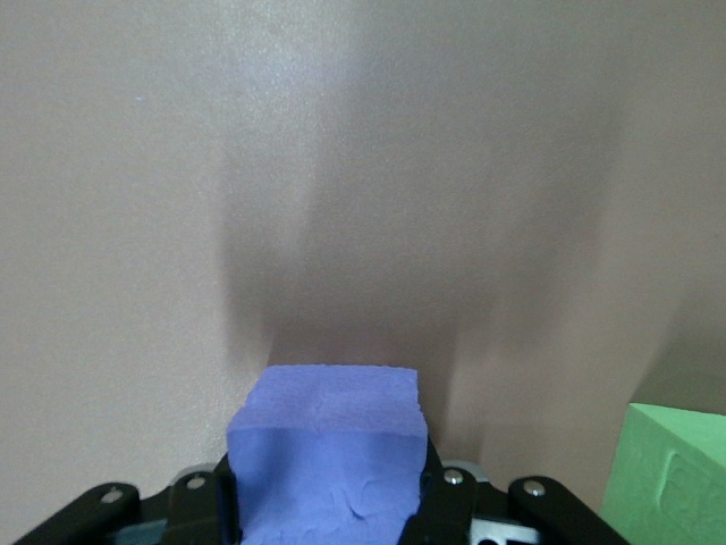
Prompt: Guess how far the purple block seen at (327,454) is from the lens. Use centimetres. Number only.
Response: 11.4

Prompt: Depth of the point at (121,152) from the viewer? Use centimetres. Number only.
Response: 15.9

Prompt: Where along the depth axis is the point at (441,125), counting from the camera? Use centimetres. Number only.
Response: 16.3

Prompt: In the actual world, the purple block seen at (327,454) is how far from the point at (121,152)? Use centimetres. Number only.
Response: 12.8

Prompt: If I'm looking through this camera, how far away is the point at (246,372)? Use centimetres. Number only.
Response: 17.3

